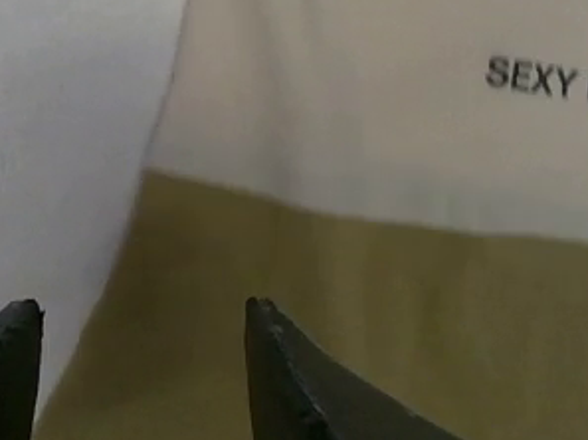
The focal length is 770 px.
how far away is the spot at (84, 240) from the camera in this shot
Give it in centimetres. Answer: Approximately 17.4 centimetres
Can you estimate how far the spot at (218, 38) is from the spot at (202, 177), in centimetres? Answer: Approximately 3.2 centimetres
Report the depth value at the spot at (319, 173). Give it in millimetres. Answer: Approximately 183 millimetres
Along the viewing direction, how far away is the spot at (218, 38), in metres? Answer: Approximately 0.173 metres
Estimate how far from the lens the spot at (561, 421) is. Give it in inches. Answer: Approximately 8.1 inches
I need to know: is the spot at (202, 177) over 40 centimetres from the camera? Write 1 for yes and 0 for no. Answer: 0
